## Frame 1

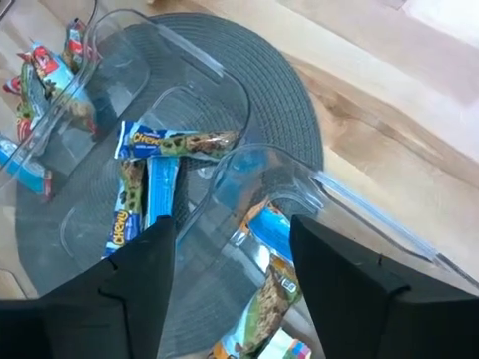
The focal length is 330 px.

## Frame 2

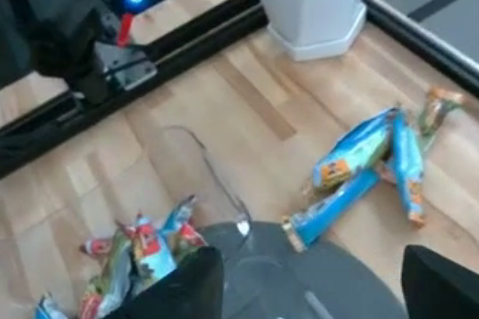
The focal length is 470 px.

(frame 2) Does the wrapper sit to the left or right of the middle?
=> right
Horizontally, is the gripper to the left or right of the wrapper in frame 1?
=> right
